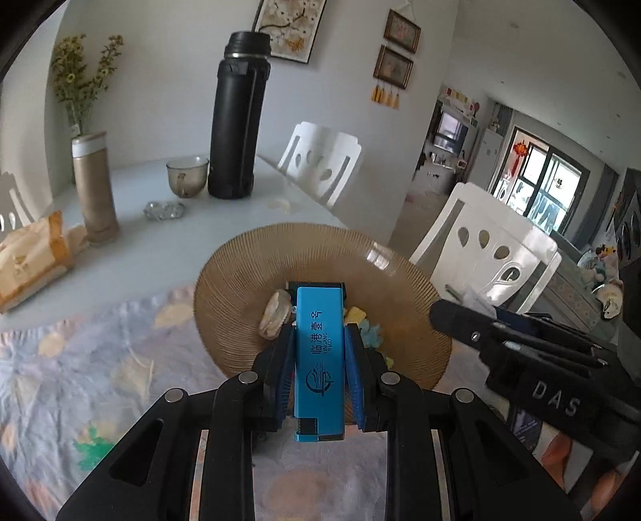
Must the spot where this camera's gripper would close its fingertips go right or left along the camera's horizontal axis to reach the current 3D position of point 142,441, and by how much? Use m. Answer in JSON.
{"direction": "left", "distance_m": 0.054}

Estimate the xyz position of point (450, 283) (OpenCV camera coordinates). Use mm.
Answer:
(368, 45, 614)

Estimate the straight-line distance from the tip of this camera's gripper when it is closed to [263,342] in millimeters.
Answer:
143

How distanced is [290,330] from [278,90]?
1.010 meters

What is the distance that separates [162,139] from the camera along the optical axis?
67.5 cm

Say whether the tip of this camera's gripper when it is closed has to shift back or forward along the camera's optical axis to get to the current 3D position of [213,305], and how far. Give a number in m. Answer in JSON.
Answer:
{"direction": "forward", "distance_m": 0.091}

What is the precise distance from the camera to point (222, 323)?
0.225 m

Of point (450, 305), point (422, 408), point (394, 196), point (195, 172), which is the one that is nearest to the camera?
point (422, 408)

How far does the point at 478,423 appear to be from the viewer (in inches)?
2.10

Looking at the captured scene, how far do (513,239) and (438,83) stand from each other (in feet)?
4.242

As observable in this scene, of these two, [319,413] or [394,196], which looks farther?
[394,196]

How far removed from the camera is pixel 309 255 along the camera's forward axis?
34.6 centimetres

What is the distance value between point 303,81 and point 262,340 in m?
1.015

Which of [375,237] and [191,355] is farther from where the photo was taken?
[375,237]

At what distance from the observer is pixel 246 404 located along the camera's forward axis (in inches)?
2.74

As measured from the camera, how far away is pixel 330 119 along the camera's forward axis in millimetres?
993

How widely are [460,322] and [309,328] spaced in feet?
0.265

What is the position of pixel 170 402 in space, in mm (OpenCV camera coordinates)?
(-50, 46, 64)

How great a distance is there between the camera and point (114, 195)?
45.1 centimetres

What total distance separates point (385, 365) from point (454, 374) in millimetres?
249

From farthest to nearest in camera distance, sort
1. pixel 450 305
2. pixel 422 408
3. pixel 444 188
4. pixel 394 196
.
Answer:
pixel 444 188 > pixel 394 196 > pixel 450 305 > pixel 422 408

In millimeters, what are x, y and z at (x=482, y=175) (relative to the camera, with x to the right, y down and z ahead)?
(3352, -1871, 3938)

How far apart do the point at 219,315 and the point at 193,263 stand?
0.497 ft

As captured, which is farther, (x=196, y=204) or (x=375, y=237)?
(x=375, y=237)

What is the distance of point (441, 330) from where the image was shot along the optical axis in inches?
5.02

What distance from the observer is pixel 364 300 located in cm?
32.8

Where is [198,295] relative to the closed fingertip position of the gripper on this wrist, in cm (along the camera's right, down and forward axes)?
(-10.6, -0.9, 7.2)
